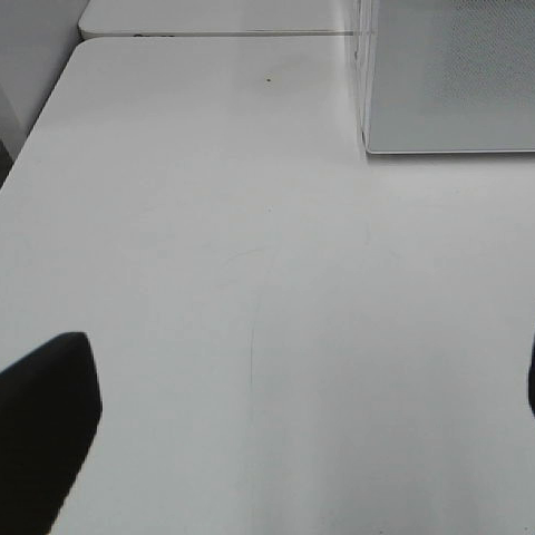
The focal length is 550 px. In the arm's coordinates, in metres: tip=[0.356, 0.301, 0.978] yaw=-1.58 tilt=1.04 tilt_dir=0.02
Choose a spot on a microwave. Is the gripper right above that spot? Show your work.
Microwave: pixel (518, 78)
Where the gripper would land: below the picture
Offset right in the picture ≈ 0.167 m
Offset up in the picture ≈ 0.353 m
Picture right, in the arm's axes = (cos(yaw), sin(yaw)) = (cos(-1.58), sin(-1.58)) = (-0.009, -1.000)
Picture up, in the arm's axes = (-sin(yaw), cos(yaw)) = (1.000, -0.009)
Move = offset right × picture right + offset up × picture up = 0.167 × (-0.009, -1.000) + 0.353 × (1.000, -0.009) = (0.351, -0.170) m
Goal = tip + move = (0.356, 0.301) + (0.351, -0.170) = (0.707, 0.131) m
Length of the move = √(0.351² + (-0.170)²) = 0.390 m
Lined up (within 0.02 m)? 0.390 ≥ 0.02, so no
